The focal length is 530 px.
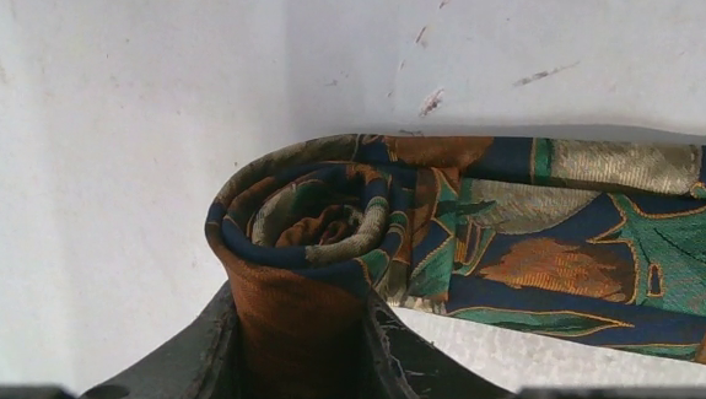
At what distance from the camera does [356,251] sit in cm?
11.6

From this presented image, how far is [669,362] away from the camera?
0.584ft

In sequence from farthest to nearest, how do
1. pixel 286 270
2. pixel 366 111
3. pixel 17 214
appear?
1. pixel 17 214
2. pixel 366 111
3. pixel 286 270

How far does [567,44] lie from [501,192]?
0.04 metres

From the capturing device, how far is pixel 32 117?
21.4 cm

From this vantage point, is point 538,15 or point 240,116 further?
point 240,116

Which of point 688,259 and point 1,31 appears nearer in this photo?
point 688,259

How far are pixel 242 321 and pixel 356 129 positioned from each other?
86 millimetres

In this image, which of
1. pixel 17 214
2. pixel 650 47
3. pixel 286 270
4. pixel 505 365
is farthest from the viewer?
pixel 17 214

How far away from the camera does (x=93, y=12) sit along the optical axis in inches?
7.46

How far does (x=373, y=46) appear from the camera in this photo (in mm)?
167

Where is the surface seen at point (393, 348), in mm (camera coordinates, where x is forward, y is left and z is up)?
(96, -7, -27)

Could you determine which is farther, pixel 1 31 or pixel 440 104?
pixel 1 31

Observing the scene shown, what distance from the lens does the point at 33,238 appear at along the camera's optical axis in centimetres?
24.1

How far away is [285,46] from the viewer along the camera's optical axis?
0.17m

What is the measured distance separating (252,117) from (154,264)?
3.41 inches

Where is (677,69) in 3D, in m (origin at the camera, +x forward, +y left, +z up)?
(0.149, -0.086, 0.034)

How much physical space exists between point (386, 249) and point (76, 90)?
0.15m

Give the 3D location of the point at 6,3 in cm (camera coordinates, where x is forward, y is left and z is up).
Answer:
(19.8, 13.4, 7.6)

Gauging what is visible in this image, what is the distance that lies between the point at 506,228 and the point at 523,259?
0.035ft

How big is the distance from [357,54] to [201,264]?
4.29 inches

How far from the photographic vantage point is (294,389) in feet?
0.38

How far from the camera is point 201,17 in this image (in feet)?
0.59
